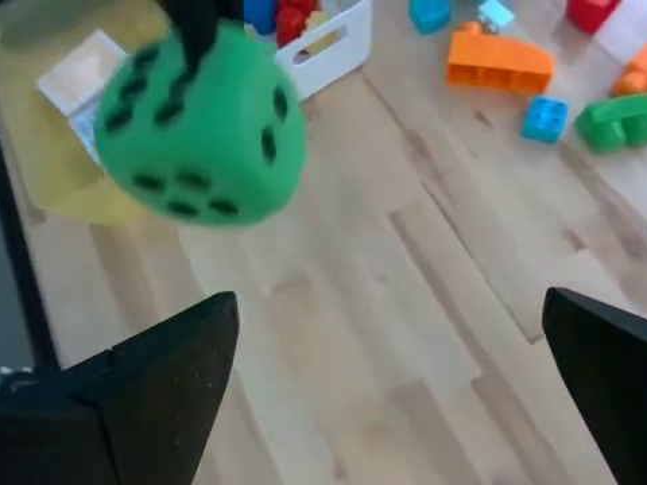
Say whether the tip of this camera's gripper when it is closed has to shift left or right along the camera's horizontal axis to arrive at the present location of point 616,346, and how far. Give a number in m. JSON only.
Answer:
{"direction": "right", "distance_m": 0.035}

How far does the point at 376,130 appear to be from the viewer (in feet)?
1.388

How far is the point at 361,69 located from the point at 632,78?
0.251 meters

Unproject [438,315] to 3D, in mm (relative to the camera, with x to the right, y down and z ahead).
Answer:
(96, 61, 358)

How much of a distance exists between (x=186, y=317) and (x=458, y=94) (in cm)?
39.8

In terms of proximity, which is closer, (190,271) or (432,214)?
(432,214)

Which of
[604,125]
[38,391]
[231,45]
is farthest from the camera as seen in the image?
[604,125]

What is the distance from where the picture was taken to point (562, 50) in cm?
41.2

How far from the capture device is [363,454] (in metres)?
0.337

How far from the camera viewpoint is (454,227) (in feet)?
1.241

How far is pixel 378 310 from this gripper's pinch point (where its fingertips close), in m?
0.265

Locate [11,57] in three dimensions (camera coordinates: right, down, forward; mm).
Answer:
(-333, -199, 494)

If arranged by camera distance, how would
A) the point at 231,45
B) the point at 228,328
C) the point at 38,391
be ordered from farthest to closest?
the point at 231,45 → the point at 228,328 → the point at 38,391

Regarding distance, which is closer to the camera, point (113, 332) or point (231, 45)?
point (231, 45)

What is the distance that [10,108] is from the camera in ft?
1.462

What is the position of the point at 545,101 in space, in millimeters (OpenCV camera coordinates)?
(198, -126, 374)

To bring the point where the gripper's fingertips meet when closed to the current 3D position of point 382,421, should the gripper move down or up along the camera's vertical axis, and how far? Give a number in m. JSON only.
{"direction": "down", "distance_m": 0.122}

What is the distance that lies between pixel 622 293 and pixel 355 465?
253 millimetres

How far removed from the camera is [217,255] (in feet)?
1.356

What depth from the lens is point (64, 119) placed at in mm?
483

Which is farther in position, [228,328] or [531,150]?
[531,150]

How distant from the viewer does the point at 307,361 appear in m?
0.367

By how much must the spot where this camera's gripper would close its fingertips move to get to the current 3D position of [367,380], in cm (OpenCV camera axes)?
(1.6, 9.4, 24.5)

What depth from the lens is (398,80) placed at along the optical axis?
436mm

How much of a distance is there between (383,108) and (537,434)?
0.316m

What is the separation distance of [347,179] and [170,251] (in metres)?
0.178

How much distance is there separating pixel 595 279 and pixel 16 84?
59.0 centimetres
